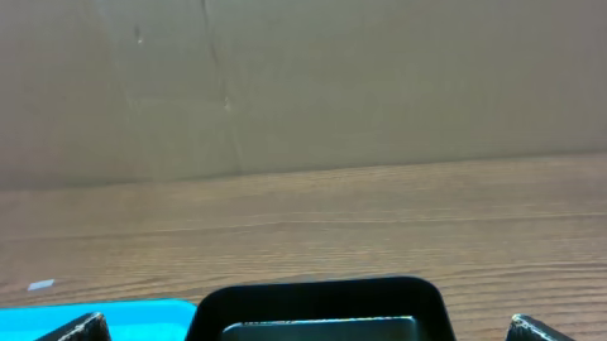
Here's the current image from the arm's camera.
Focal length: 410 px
camera to the spot at pixel (114, 176) distance pls
688 mm
How far away does the spot at pixel (139, 306) sit from the point where this was shot?
370 mm
In the actual world, the spot at pixel (385, 255) is how far from the spot at pixel (3, 241)?
509 mm
Which has more distance from the camera: the spot at pixel (114, 131) or the spot at pixel (147, 297)?
the spot at pixel (114, 131)
Which sits in front relative to the camera, the spot at pixel (3, 241) or the spot at pixel (385, 255)?
the spot at pixel (385, 255)
